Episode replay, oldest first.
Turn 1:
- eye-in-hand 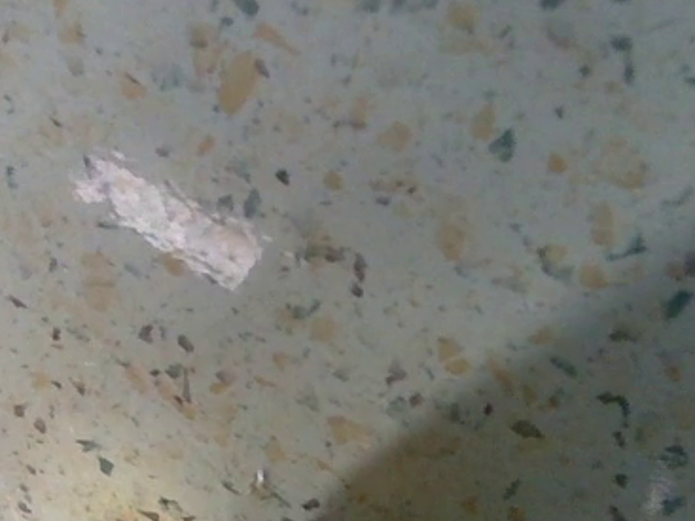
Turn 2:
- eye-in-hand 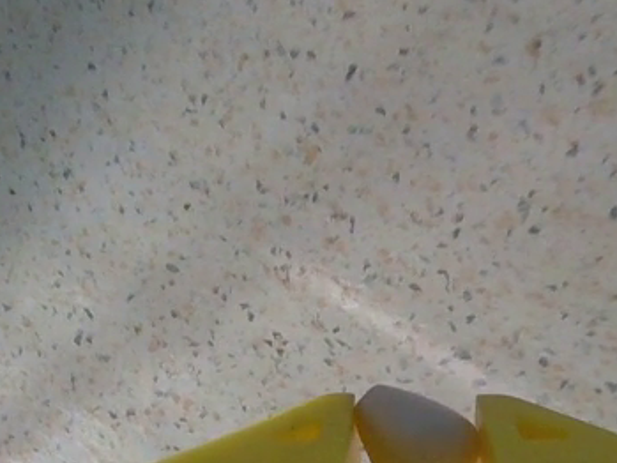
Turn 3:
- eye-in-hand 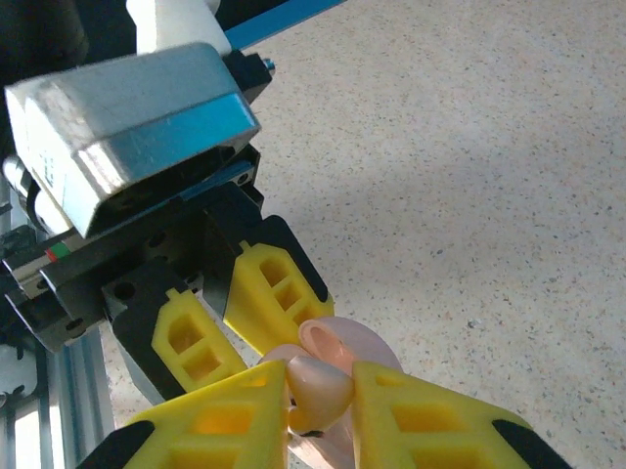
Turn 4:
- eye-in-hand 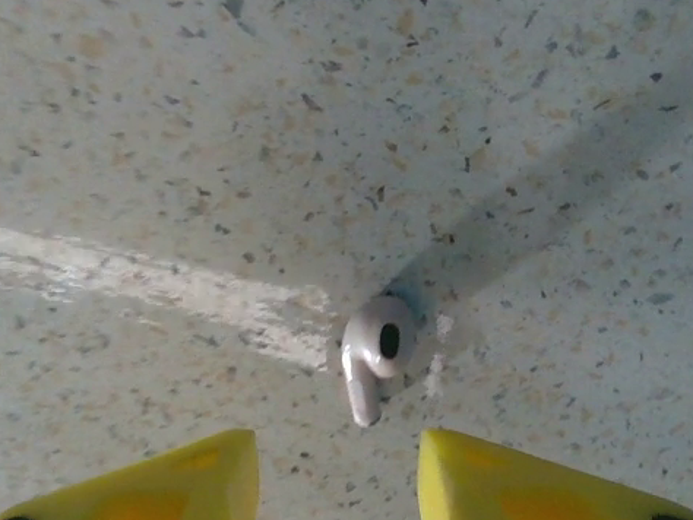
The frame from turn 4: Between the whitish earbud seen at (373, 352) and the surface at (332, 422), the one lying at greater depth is the surface at (332, 422).
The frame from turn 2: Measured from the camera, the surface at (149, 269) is 22 centimetres away.
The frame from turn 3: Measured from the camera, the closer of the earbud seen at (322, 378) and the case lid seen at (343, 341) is the earbud.
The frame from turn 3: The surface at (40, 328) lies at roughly 12 centimetres from the camera.
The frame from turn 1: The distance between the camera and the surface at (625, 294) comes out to 7 centimetres.
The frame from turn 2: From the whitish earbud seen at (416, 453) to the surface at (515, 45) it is 11 centimetres.
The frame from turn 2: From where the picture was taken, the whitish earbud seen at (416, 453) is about 8 centimetres away.
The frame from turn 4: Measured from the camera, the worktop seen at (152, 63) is 10 centimetres away.
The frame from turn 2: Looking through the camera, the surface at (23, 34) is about 23 centimetres away.
